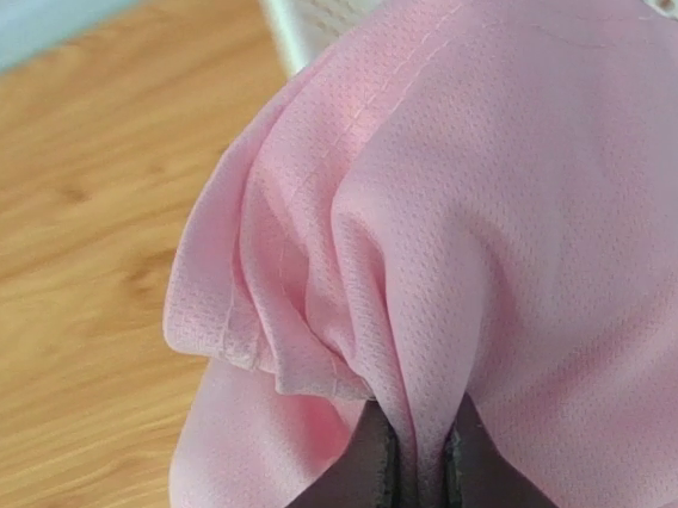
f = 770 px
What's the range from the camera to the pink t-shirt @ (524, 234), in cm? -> It's roughly 12.4 centimetres from the lens.
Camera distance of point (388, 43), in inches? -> About 5.4 inches.
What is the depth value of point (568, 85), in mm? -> 134 millimetres, roughly.
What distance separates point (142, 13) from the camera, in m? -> It's 0.466 metres away.
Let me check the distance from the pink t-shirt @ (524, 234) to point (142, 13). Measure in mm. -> About 394 millimetres, straight-line.
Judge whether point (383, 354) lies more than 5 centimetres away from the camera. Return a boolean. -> true
